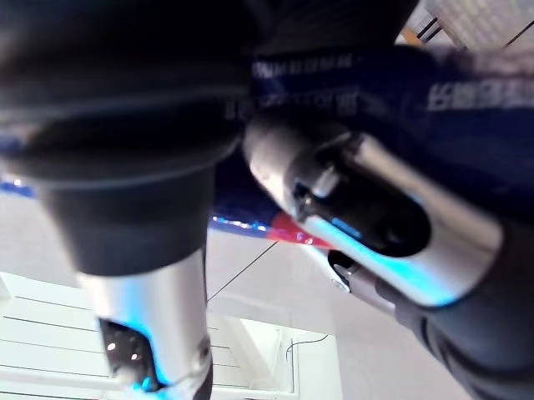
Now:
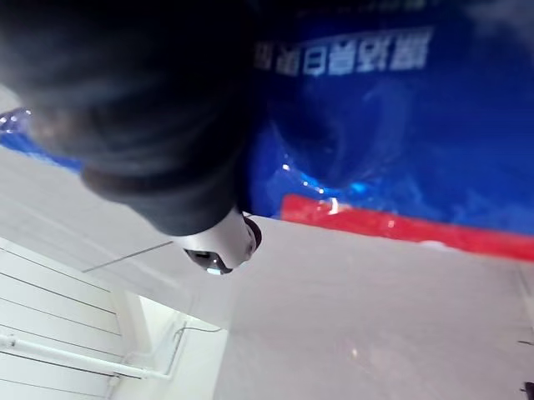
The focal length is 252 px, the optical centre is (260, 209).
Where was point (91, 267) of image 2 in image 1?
hidden
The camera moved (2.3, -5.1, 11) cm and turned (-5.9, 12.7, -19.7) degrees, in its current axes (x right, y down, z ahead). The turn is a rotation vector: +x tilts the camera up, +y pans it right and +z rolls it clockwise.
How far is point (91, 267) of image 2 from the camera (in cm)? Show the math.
Match in image 1: hidden, so can't triangulate
Depth ≈ 71.2 cm
